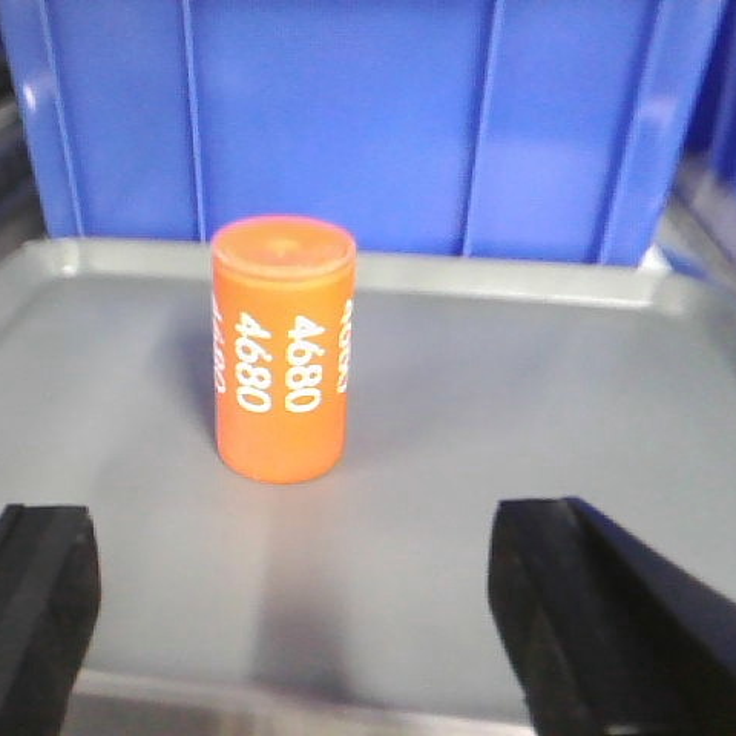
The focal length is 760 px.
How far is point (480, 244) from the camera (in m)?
0.393
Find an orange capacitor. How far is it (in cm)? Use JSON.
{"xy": [282, 350], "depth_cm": 23.4}
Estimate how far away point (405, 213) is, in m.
0.387
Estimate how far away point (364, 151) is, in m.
0.372
